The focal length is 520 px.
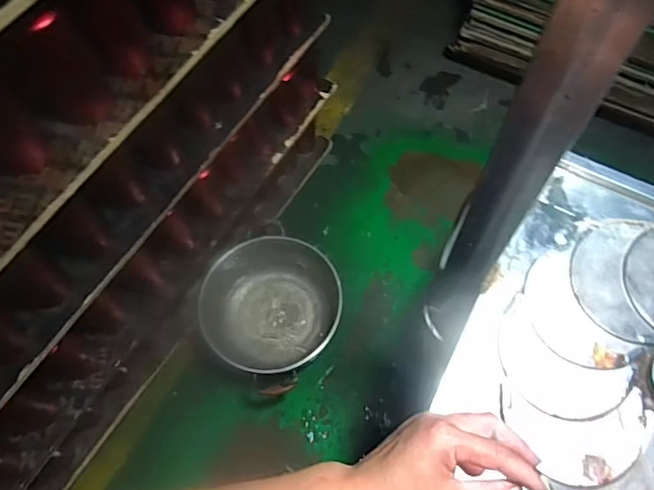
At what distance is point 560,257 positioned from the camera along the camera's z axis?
0.712 m

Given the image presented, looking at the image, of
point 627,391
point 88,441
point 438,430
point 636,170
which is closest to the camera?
point 438,430

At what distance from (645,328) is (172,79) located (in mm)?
747

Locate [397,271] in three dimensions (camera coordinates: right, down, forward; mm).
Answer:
(197, 74, 1427)

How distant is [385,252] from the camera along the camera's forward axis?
146.8 cm

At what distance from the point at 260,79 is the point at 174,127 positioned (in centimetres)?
22.5

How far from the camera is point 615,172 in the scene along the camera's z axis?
75.4 cm

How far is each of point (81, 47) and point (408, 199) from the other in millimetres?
985

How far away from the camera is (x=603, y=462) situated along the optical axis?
602 millimetres

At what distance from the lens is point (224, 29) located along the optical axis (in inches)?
32.24

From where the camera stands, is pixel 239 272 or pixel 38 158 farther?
pixel 239 272

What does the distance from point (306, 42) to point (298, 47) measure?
2.0 centimetres

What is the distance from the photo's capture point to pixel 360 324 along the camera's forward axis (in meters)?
1.375

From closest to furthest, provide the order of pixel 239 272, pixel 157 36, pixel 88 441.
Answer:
pixel 157 36
pixel 88 441
pixel 239 272

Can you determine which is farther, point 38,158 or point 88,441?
point 88,441

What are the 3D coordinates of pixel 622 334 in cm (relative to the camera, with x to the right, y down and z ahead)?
(39.1, 11.8, 66.0)

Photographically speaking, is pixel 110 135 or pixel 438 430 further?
pixel 110 135

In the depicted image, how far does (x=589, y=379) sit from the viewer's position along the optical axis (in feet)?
2.126

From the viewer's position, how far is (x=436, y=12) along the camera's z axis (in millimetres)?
1627

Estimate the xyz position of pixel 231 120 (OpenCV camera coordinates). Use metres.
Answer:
(-0.186, -0.243, 1.022)

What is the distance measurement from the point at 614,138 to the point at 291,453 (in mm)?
1357

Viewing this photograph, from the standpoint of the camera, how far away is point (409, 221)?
4.898ft

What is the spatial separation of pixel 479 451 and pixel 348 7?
1.615 m
